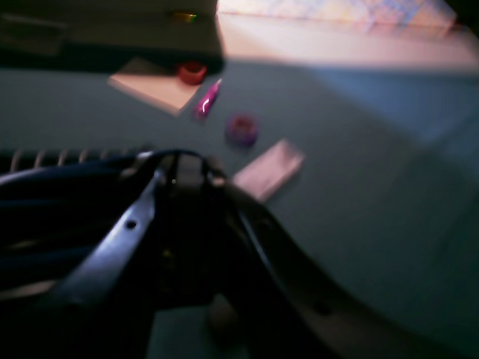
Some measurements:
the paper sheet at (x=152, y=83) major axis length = 5.0 in
